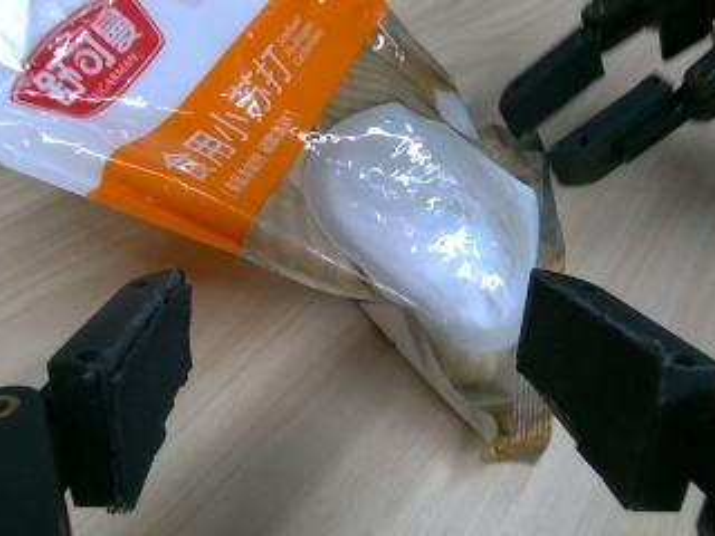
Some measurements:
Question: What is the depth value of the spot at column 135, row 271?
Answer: It's roughly 0.145 metres from the lens.

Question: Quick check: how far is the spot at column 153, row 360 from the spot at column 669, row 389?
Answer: Just about 0.075 metres.

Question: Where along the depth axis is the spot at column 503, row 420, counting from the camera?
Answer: Estimated at 0.145 metres.

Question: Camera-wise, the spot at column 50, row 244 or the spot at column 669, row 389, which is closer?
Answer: The spot at column 669, row 389 is in front.

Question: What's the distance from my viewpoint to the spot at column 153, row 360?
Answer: 0.076 metres.

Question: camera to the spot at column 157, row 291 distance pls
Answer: I'd say 0.083 metres.

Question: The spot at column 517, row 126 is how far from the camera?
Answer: It's roughly 0.198 metres from the lens.

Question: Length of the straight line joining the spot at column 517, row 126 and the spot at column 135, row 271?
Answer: It's about 0.153 metres.

